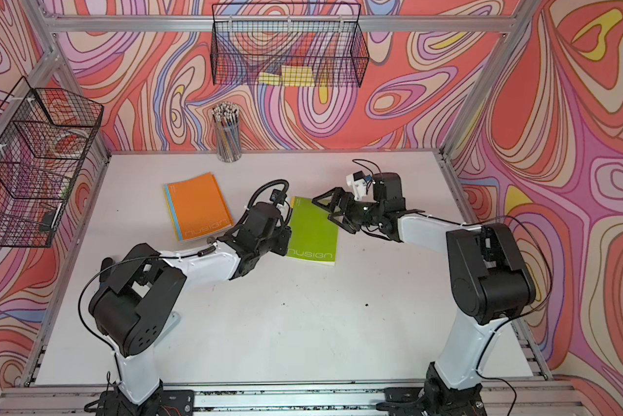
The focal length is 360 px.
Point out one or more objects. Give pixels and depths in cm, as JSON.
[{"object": "remaining cream lined notebook", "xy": [197, 206], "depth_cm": 105.5}, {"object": "yellow sticky notes", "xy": [299, 77], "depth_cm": 84.1}, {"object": "metal pen cup", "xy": [228, 125], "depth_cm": 108.9}]
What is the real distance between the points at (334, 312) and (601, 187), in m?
0.602
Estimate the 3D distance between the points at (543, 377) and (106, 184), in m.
1.265
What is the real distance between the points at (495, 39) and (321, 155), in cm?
58.3
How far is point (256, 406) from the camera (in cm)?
76.0
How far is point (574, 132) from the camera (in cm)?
75.8
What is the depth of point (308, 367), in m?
0.811
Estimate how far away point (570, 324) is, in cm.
77.4
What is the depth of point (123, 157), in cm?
124.7
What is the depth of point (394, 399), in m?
0.754
